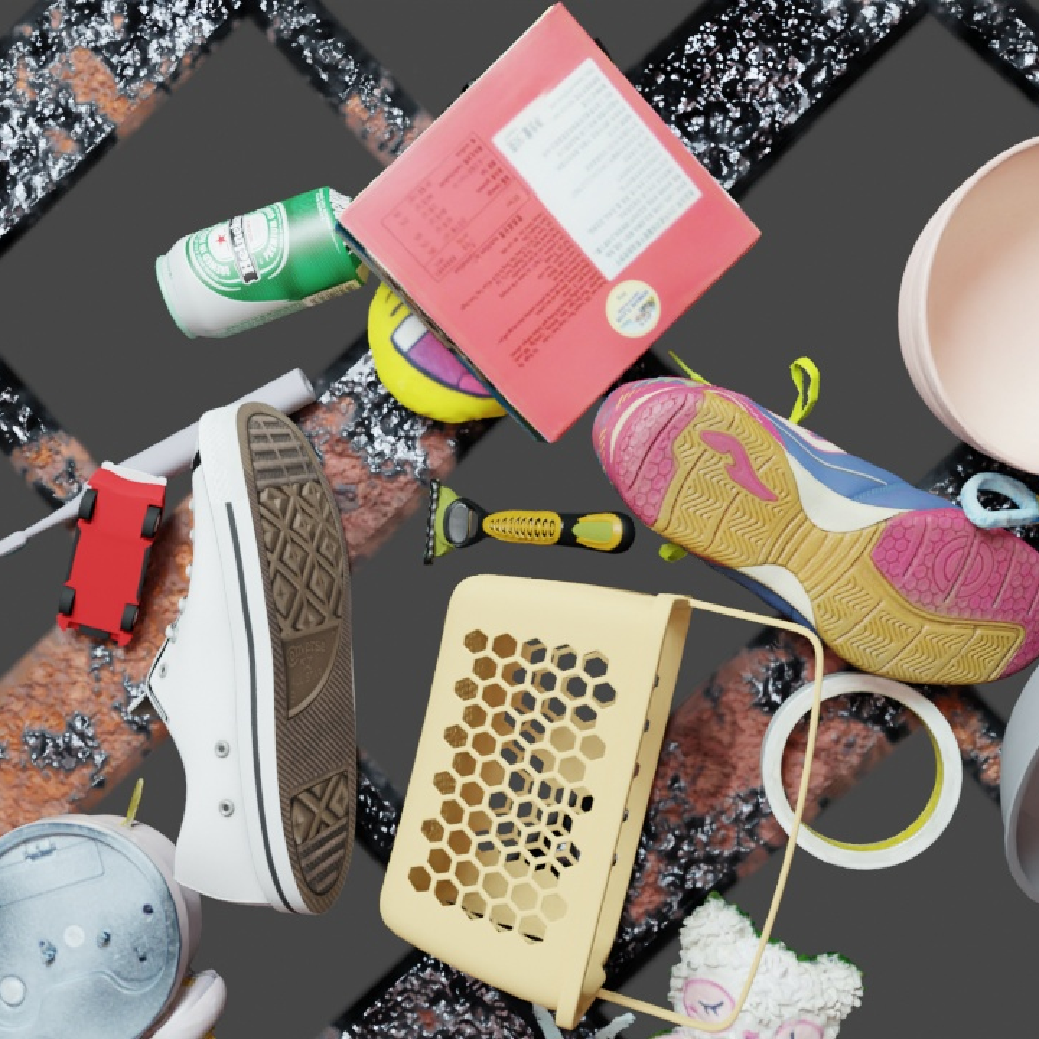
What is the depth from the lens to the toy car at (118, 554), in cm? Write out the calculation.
Edges: (130, 469), (89, 634)
Real size across the view ≈ 8.7 cm
Apparent size = √((130 - 89)² + (634 - 469)²) = 170 px
Focal length ≈ 1320 px
Depth = focal length · real size / apparent size = 1320 · 8.7 / 170 = 67.6 cm
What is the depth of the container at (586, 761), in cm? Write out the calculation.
Edges: (672, 593), (565, 1031)
Real size across the view ≈ 20.4 cm
Apparent size = √((672 - 565)² + (1031 - 593)²) = 451 px
Depth = focal length · real size / apparent size = 1320 · 20.4 / 451 = 59.7 cm
